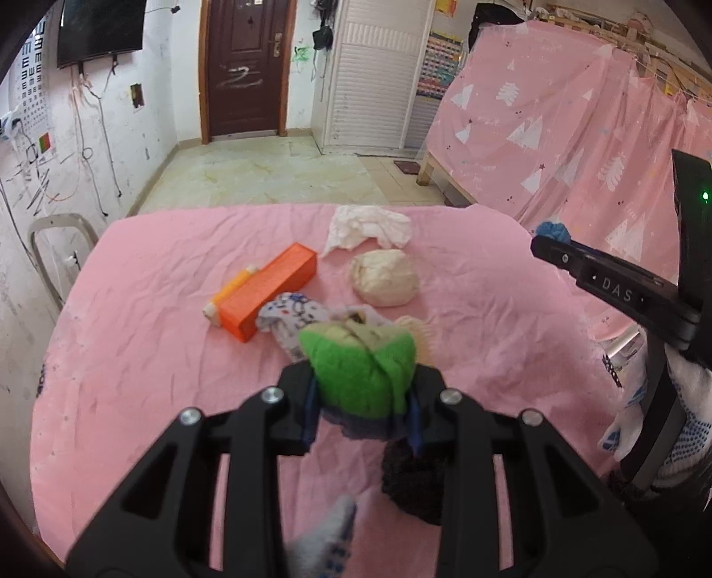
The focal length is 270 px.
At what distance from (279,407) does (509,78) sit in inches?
74.71

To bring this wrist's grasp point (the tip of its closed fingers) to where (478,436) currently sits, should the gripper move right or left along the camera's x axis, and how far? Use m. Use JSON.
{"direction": "right", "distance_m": 0.031}

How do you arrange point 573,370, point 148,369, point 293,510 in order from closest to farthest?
point 293,510 → point 148,369 → point 573,370

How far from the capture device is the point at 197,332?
0.178 m

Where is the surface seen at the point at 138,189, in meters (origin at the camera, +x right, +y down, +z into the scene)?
(-1.605, -0.659, 1.406)

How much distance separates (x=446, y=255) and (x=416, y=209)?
81mm

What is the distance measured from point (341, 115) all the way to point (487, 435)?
98.58 inches

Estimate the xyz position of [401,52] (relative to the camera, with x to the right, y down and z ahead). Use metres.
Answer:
(0.344, -1.919, 1.688)

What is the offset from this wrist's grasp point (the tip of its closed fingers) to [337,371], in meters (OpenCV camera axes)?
(-0.007, -0.004, -0.042)

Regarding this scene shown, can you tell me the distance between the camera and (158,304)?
7.30 inches

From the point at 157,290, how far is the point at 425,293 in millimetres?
244

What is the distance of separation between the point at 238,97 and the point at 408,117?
1706mm

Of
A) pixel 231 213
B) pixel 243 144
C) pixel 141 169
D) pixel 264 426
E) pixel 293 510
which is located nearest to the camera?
pixel 264 426

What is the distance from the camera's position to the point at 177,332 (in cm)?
17.4

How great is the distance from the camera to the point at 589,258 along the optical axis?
11.3 cm

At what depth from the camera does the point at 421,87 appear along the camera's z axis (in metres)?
2.017

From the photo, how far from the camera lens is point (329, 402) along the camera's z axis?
0.091 meters

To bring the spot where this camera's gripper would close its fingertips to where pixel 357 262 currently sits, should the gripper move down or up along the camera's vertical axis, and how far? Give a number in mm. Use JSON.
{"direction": "up", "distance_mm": 50}

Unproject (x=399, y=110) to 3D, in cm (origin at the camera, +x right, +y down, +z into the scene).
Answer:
(35.8, -156.0, 214.1)

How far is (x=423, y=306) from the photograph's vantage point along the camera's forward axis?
234 millimetres

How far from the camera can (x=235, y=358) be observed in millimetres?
172

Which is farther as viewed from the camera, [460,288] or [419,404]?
[460,288]

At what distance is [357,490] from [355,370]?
100mm

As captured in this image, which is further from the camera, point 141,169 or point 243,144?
point 243,144

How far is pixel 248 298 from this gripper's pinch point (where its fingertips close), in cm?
9.6

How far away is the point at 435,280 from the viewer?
25.8 cm

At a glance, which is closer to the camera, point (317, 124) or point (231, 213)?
point (231, 213)
